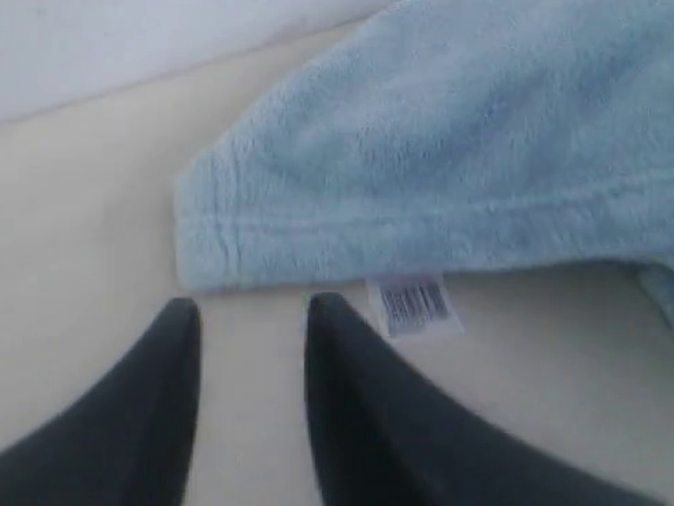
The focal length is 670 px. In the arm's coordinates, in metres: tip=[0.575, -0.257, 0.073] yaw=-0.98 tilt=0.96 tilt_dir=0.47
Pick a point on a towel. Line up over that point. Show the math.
Towel: at (500, 124)
Spot straight below the gripper: (203, 479)
Offset right in the image ≈ 0.091 m
Offset up in the image ≈ 0.109 m
Image right, in the arm's axes = (cos(yaw), sin(yaw)) = (cos(-0.98), sin(-0.98)) = (0.557, -0.830)
Image up, in the arm's axes = (-sin(yaw), cos(yaw)) = (0.830, 0.557)
Move = offset right × image right + offset up × image up = 0.091 × (0.557, -0.830) + 0.109 × (0.830, 0.557) = (0.141, -0.015) m
Goal = tip + move = (0.575, -0.257) + (0.141, -0.015) = (0.716, -0.272) m
Length of the move = √(0.141² + (-0.015)²) = 0.142 m
Lined up to begin with (within 0.02 m)? 0.142 ≥ 0.02, so no
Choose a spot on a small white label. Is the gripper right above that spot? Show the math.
Small white label: at (413, 305)
Spot straight below the gripper: (203, 479)
Offset right in the image ≈ 0.071 m
Offset up in the image ≈ 0.059 m
Image right, in the arm's axes = (cos(yaw), sin(yaw)) = (cos(-0.98), sin(-0.98)) = (0.557, -0.830)
Image up, in the arm's axes = (-sin(yaw), cos(yaw)) = (0.830, 0.557)
Move = offset right × image right + offset up × image up = 0.071 × (0.557, -0.830) + 0.059 × (0.830, 0.557) = (0.089, -0.026) m
Goal = tip + move = (0.575, -0.257) + (0.089, -0.026) = (0.664, -0.283) m
Length of the move = √(0.089² + (-0.026)²) = 0.093 m
Lined up (within 0.02 m)? 0.093 ≥ 0.02, so no
